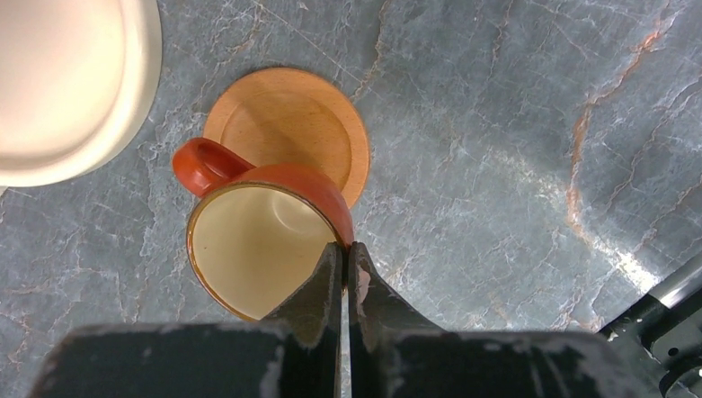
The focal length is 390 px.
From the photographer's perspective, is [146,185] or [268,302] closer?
[268,302]

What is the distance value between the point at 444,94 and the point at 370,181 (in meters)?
0.060

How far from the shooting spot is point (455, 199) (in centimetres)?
21.8

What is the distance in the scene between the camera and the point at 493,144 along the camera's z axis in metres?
0.209

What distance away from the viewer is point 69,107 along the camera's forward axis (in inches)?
7.99

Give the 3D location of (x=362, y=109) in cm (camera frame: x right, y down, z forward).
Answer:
(0.6, -4.7, 20.5)

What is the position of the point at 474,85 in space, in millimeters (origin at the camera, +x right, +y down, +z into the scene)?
(63, -58, 200)

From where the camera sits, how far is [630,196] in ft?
0.707

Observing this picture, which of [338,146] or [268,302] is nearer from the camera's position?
[268,302]

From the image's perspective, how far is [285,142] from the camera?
0.207 metres

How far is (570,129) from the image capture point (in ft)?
0.673

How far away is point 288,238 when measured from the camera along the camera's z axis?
0.559 ft

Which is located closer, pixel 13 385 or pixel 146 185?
pixel 146 185

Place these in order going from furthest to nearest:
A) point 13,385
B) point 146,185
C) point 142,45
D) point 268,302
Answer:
point 13,385 → point 146,185 → point 142,45 → point 268,302

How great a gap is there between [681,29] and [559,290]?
5.90 inches

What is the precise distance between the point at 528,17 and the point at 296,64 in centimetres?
11.7

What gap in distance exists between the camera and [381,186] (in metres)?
0.217

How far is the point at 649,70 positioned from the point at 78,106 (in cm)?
29.5

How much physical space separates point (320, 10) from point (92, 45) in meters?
0.116

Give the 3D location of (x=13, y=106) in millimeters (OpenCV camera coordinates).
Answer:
(-178, -49, 204)

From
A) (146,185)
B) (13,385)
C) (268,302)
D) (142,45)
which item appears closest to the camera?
(268,302)

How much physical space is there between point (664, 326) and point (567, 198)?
106 mm

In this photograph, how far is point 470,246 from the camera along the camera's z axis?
0.744 ft
